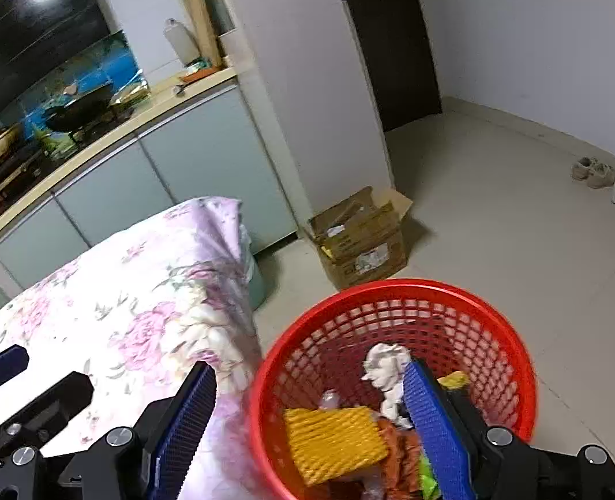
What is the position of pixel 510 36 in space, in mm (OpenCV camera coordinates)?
(1048, -1150, 1390)

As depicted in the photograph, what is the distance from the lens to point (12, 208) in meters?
0.929

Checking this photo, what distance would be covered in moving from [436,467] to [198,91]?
1.209 meters

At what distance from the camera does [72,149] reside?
1.123 metres

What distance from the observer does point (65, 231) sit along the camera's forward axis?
1062 millimetres

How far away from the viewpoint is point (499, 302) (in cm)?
98.0

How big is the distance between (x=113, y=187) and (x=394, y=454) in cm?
118.1

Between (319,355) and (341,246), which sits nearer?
(319,355)

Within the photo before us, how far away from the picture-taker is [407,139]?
1.982 m

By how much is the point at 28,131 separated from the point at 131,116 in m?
0.734

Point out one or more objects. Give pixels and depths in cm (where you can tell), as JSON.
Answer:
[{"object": "cardboard box", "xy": [363, 241], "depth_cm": 109.2}, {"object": "crumpled white paper", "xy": [386, 362], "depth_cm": 31.4}, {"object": "red mesh basket", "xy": [510, 351]}]

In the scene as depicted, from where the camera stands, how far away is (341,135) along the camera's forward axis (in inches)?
41.99

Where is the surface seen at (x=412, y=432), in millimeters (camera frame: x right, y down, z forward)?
(92, 157, 269)

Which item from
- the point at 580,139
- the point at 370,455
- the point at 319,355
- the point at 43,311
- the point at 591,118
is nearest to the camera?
the point at 370,455

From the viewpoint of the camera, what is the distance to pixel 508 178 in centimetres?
142.5

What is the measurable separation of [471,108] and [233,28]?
5.639 ft

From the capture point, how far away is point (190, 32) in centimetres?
131.6

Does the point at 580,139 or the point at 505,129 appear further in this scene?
the point at 505,129
